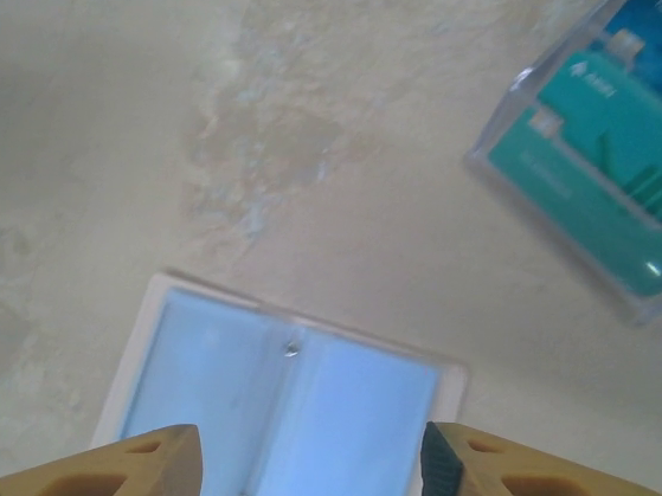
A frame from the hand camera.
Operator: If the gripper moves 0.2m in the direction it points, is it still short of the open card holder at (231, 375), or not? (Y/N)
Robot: N
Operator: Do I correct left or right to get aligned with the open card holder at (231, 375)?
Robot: left
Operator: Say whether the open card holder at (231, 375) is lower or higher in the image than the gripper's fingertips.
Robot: higher
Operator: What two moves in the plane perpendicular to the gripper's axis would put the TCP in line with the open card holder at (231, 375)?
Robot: 0.040m left and 0.070m down
